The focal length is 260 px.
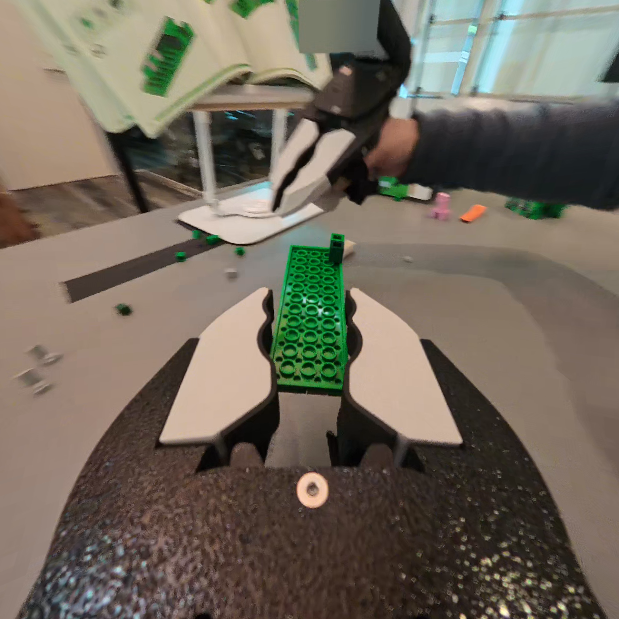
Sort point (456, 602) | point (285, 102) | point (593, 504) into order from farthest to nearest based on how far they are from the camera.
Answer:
point (285, 102) → point (593, 504) → point (456, 602)

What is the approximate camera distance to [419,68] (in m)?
3.514

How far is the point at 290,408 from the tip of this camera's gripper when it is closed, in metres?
0.088

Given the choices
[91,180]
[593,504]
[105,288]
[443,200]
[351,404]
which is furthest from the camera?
[91,180]

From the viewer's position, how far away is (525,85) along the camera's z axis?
300.4 cm

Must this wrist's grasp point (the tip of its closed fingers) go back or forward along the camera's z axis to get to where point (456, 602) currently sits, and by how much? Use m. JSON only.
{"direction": "back", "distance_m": 0.106}

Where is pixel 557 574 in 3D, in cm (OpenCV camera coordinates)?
(4.1, 4.4, 4.3)

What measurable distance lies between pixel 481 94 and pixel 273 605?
4.759m

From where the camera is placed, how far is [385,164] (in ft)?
0.869

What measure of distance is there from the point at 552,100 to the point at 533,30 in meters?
0.737

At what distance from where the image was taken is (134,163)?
3.183 m

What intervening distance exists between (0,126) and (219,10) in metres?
3.591

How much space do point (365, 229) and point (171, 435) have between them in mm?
407

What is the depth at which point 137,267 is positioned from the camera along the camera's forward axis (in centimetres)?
31.4

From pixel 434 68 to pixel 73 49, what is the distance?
15.527ft

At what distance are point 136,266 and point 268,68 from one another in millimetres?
287

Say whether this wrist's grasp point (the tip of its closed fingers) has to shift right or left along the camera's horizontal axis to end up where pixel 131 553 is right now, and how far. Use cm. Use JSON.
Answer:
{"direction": "left", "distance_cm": 2.9}

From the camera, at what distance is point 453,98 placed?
3443mm

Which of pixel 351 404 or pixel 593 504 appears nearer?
pixel 351 404

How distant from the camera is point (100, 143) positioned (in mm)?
2827

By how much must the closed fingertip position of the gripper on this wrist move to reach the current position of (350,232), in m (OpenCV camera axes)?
(0.064, -0.111, 0.262)

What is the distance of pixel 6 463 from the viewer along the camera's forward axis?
0.150 m

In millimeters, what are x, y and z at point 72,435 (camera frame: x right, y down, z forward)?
(-149, 79, 163)

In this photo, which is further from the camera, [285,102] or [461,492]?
[285,102]

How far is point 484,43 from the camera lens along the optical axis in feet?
10.001

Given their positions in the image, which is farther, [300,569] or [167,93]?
[167,93]

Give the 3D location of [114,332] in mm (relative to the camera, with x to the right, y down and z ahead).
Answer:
(-174, 20, 232)
